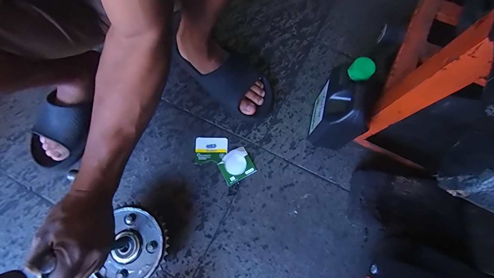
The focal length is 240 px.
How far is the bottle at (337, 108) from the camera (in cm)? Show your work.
Endpoints: (355, 59), (337, 149)
Physical span ~ 17.2 cm
Span in the image = sqrt((355 - 337)**2 + (149 - 59)**2) = 92 px
Distance = focal length * physical span / span in the image = 240 * 17.2 / 92 = 44.9 cm
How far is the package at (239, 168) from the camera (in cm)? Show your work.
Endpoints: (221, 173), (250, 157)
Physical span ~ 7.0 cm
Span in the image = sqrt((250 - 221)**2 + (173 - 157)**2) = 33 px
Distance = focal length * physical span / span in the image = 240 * 7.0 / 33 = 50.9 cm
